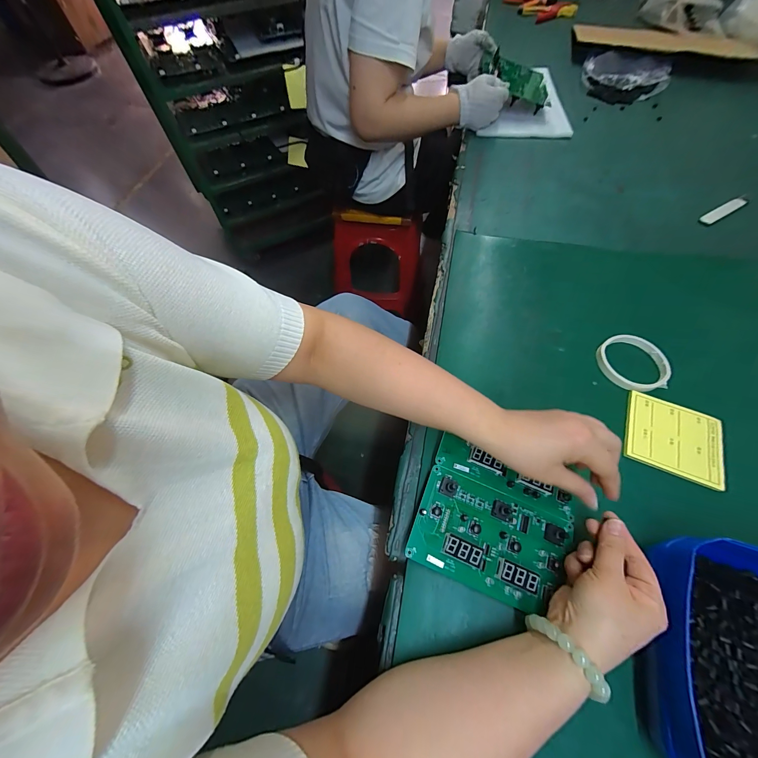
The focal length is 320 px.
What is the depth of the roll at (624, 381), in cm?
45.2
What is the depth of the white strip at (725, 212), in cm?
61.2
